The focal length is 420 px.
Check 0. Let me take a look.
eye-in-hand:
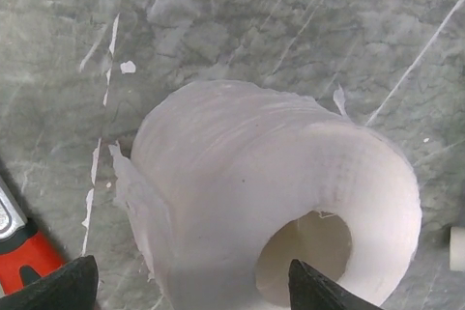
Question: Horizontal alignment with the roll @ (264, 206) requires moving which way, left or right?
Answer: right

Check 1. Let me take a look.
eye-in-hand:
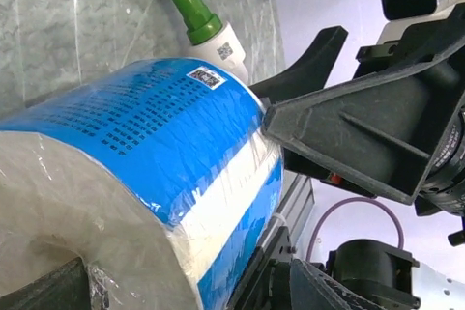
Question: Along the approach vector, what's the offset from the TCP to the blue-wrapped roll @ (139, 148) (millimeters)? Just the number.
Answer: 16

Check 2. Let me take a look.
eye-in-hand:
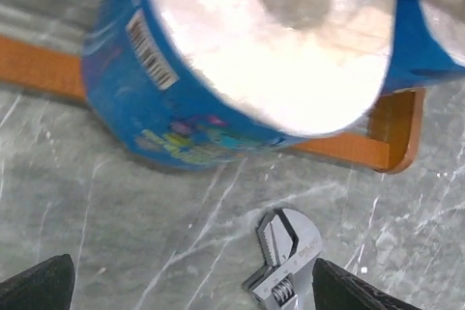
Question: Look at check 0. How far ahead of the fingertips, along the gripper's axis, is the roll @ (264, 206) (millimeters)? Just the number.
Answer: 8

